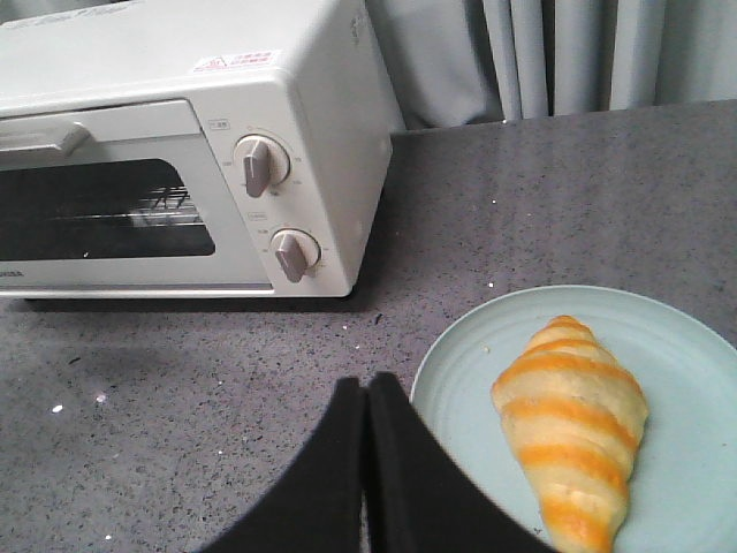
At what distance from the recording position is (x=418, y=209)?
1.794 feet

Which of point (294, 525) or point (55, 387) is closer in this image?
point (294, 525)

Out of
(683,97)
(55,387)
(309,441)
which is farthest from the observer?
(683,97)

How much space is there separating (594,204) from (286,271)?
282mm

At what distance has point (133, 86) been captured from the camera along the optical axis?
0.354 metres

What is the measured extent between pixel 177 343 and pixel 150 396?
52 millimetres

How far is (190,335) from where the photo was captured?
0.474 m

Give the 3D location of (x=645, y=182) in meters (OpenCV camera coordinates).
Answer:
(0.243, -0.073, 0.507)

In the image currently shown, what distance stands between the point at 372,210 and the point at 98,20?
292 mm

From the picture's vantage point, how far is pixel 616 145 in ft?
1.830

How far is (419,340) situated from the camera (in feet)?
1.384

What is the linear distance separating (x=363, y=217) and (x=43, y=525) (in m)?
0.307

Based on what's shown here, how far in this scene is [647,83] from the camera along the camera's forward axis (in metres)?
0.601

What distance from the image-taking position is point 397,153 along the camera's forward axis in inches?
24.75

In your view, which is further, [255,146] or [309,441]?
[255,146]

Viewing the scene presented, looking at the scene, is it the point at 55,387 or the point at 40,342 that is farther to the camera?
the point at 40,342

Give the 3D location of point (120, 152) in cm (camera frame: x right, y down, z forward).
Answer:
(-17.0, -7.5, 38.2)

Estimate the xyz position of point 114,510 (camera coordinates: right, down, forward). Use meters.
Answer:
(-0.167, 0.159, 0.367)

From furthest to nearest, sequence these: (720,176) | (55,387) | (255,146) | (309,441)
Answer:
(720,176), (55,387), (255,146), (309,441)

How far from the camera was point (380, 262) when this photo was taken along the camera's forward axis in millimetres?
497

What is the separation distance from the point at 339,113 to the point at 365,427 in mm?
348

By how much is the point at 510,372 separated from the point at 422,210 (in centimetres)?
24.2

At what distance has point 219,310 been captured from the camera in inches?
19.34
